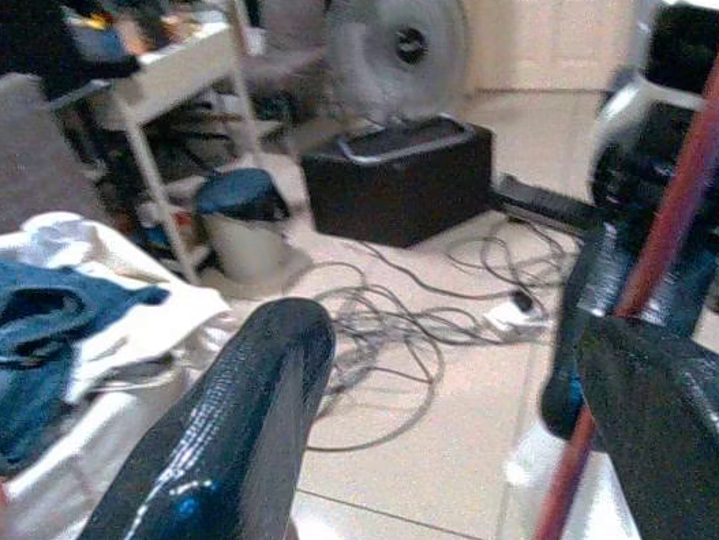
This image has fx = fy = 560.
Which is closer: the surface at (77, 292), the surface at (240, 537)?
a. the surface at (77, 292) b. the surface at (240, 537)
b.
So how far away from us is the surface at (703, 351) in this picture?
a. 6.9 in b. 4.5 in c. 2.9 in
c.
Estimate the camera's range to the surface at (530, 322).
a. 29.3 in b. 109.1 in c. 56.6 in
c.
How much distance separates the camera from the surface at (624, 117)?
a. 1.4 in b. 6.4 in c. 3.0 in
b.
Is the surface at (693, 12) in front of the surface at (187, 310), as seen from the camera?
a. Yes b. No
a.
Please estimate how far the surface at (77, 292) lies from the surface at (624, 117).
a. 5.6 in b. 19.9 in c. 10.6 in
b.
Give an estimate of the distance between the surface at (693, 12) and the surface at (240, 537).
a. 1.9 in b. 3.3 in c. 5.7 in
c.
